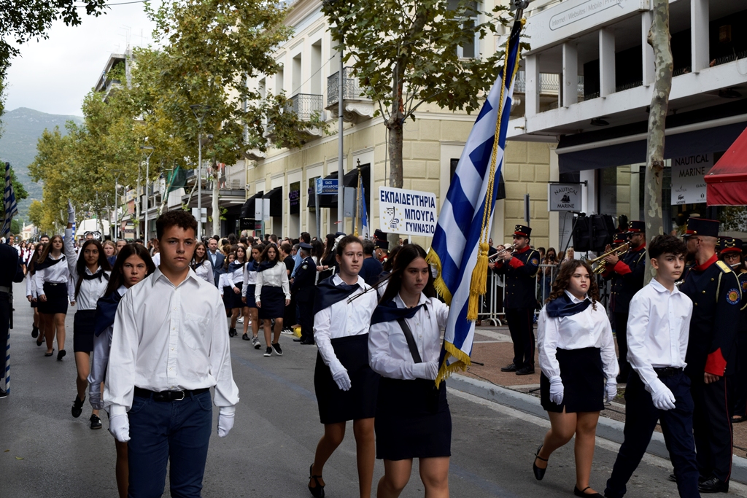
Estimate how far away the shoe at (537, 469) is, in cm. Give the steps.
Edges: (542, 445), (535, 479)
True size across the view ≈ 23.7 cm
Size in pixels = √((542 − 535)² + (479 − 445)²) = 35 px
Focal length ≈ 950 px
Distance = focal length × true size ÷ size in pixels = 950 × 23.7 ÷ 35 = 643.3 cm
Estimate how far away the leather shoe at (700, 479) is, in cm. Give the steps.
Edges: (669, 475), (707, 479)
True size across the view ≈ 26.7 cm
Size in pixels = √((707 − 669)² + (479 − 475)²) = 38 px
Distance = focal length × true size ÷ size in pixels = 950 × 26.7 ÷ 38 = 667.5 cm
